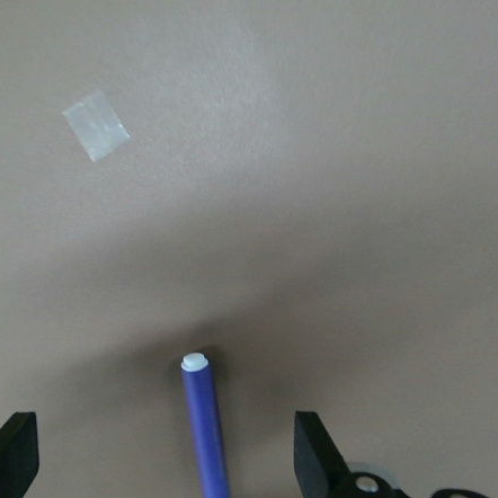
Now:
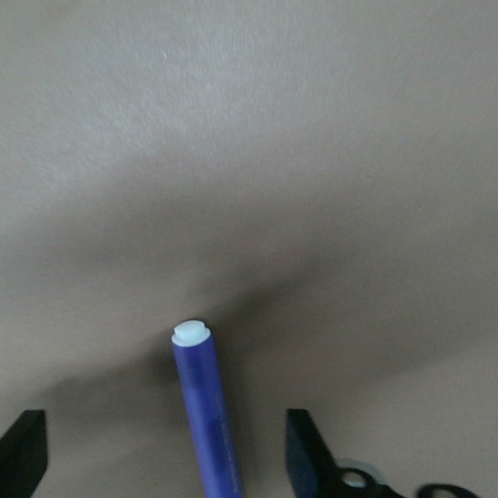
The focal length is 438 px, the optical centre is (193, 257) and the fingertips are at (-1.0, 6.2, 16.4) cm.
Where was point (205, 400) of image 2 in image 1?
[202, 408]
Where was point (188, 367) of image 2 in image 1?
[192, 386]
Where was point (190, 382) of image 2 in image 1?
[193, 395]
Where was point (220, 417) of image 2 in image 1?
[213, 422]
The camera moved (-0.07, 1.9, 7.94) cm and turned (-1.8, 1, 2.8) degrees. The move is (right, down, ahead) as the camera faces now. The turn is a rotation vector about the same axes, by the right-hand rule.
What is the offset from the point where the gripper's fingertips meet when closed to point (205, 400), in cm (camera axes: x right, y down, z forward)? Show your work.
In image 1: (202, 408)
Lens distortion: small, but the parallax is too slight for a reliable depth
Depth ~ 16.6 cm
Right of the camera = (x - centre x) * depth / focal length = (205 - 193) * 16.6 / 438 = 0.5 cm
Down from the camera = (y - centre y) * depth / focal length = (400 - 257) * 16.6 / 438 = 5.4 cm
From the fingertips = (right, down, depth) - fingertips = (0.5, 5.4, 16.6) - (-1.0, 6.2, 16.4) = (1.5, -0.8, 0.2) cm
Is that point where the fingertips would close? yes
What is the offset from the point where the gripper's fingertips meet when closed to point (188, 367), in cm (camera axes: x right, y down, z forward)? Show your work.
In image 1: (192, 386)
Lens distortion: small
Without the rotation = (192, 386) rotated by (1.8, -1, -2.8) degrees = (190, 371)
Disparity in y = 371 - 367 = 4 px, too small to triangulate
Depth ~ 16.3 cm
Right of the camera = (x - centre x) * depth / focal length = (188 - 193) * 16.3 / 438 = -0.2 cm
Down from the camera = (y - centre y) * depth / focal length = (367 - 257) * 16.3 / 438 = 4.1 cm
From the fingertips = (right, down, depth) - fingertips = (-0.2, 4.1, 16.3) - (-1.0, 6.2, 16.4) = (0.8, -2.1, -0.1) cm
Is that point where the fingertips would close? no
